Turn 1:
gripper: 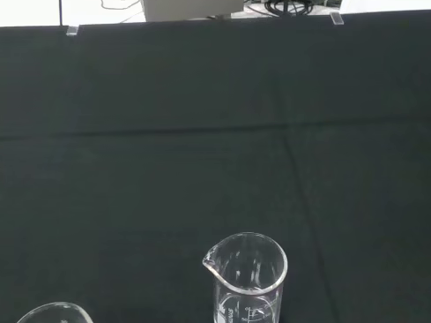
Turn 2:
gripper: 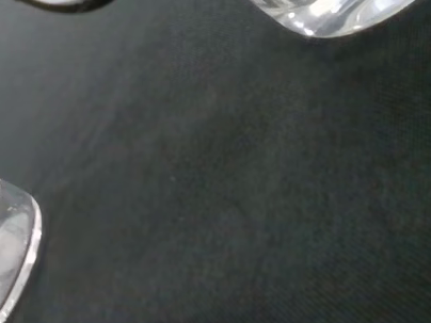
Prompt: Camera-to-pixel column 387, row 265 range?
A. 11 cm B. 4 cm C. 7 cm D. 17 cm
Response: A

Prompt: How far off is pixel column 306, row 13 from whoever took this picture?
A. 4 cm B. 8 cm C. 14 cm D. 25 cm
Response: C

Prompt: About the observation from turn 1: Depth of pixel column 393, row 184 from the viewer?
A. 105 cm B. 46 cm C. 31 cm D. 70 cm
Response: D

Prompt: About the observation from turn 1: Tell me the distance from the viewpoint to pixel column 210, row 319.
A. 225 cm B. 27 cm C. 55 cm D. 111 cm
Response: C

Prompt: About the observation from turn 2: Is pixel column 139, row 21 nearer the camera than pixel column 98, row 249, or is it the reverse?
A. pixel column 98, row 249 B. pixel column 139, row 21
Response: A

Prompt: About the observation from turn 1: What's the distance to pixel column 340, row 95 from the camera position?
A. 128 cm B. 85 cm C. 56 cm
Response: B

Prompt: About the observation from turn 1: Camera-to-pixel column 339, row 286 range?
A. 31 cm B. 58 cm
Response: B

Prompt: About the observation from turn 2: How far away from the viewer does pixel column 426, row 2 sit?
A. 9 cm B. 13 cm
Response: B

